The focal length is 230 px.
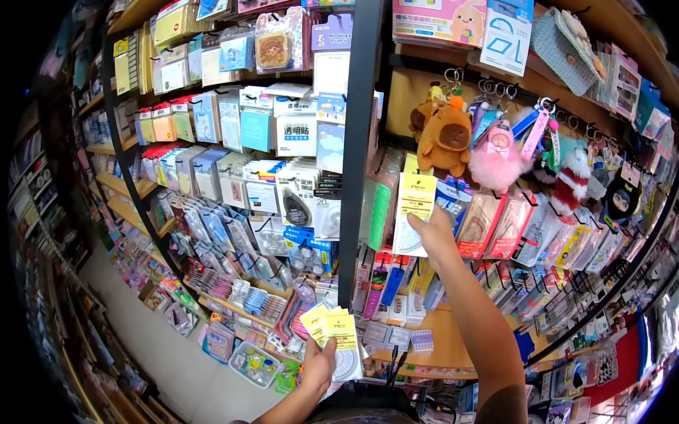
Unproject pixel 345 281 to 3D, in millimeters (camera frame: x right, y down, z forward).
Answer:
(11, 147, 474)

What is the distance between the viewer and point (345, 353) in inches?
15.52

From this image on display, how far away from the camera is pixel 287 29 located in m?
0.287

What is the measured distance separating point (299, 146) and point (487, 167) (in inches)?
13.31

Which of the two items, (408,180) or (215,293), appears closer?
(408,180)

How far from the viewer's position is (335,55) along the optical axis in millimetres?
315

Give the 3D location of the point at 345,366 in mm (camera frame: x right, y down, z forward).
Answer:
(5, 302, 377)

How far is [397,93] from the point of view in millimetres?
498

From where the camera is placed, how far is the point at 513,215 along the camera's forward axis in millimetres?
404

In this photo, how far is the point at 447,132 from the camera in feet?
0.995

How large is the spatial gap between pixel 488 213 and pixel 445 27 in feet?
1.242

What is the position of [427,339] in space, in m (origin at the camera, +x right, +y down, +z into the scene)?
(0.337, 0.504, 0.756)

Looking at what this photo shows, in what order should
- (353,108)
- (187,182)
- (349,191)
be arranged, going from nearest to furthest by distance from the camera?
(353,108) < (349,191) < (187,182)

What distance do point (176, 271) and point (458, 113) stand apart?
138.7 cm

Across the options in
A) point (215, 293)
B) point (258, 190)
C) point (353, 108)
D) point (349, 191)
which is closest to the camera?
point (353, 108)

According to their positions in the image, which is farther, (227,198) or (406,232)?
(227,198)

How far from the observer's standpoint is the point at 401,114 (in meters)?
0.524

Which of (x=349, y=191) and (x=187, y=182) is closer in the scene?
(x=349, y=191)

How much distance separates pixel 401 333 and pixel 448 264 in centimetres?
69.7

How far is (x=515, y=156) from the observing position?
0.930 feet

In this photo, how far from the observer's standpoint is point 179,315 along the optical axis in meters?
1.340

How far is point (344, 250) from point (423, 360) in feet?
2.437

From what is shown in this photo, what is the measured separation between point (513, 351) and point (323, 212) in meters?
0.443
